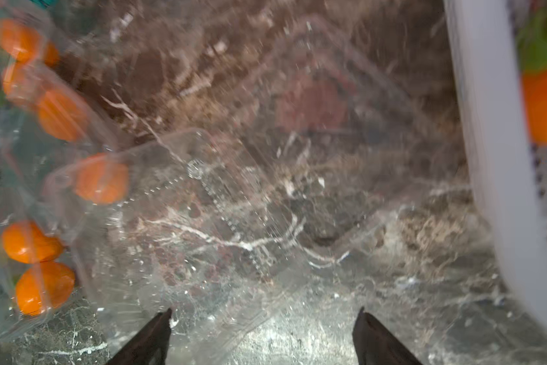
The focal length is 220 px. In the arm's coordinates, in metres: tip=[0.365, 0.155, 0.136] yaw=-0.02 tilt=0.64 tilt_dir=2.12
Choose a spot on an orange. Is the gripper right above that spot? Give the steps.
Orange: at (47, 281)
Where the gripper would land: (309, 264)
Error right in the image ≈ -0.315 m
Error up in the image ≈ -0.038 m
Image right, in the arm's axes = (cos(yaw), sin(yaw)) = (cos(-0.02), sin(-0.02)) = (1.000, -0.020)
Image up, in the arm's axes = (-sin(yaw), cos(yaw)) = (0.020, 1.000)
Move = error right × image right + error up × image up = -0.315 × (1.000, -0.020) + (-0.038) × (0.020, 1.000) = (-0.316, -0.032) m
Target = tip + move = (0.365, 0.155) + (-0.316, -0.032) = (0.049, 0.123) m
Distance to move = √((-0.316)² + (-0.032)²) = 0.318 m
Lined up (within 0.02 m)? 0.318 ≥ 0.02, so no
